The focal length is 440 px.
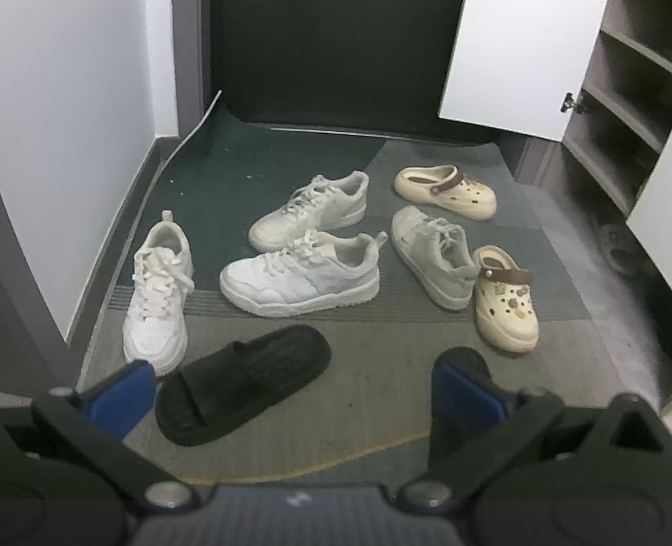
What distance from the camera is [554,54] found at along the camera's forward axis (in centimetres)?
92.9

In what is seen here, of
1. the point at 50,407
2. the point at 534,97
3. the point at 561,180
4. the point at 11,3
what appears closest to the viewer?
the point at 50,407

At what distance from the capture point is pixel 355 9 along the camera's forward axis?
1019mm

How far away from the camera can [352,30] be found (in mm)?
1059

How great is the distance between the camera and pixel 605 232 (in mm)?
1057

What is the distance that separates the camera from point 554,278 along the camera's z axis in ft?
3.09

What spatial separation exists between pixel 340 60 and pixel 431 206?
480mm

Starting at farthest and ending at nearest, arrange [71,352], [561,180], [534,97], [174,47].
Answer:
[561,180]
[534,97]
[174,47]
[71,352]

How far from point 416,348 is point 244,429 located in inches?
12.87

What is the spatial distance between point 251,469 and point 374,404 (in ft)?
0.70

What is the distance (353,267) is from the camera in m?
0.78

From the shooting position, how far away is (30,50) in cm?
40.1

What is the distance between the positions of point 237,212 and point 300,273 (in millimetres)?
291

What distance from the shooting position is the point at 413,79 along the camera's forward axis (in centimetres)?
116.6

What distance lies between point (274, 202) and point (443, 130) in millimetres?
622

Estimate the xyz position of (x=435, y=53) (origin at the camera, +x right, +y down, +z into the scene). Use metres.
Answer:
(0.286, -0.609, 1.106)

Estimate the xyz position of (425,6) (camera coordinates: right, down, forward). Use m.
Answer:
(0.252, -0.706, 1.009)

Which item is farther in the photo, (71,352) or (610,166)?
(610,166)

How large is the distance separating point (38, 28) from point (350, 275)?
618 mm

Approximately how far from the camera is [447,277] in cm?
78.9

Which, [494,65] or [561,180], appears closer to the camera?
[494,65]

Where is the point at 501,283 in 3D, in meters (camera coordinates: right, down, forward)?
(0.311, 0.021, 0.790)

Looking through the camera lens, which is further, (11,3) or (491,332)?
(491,332)
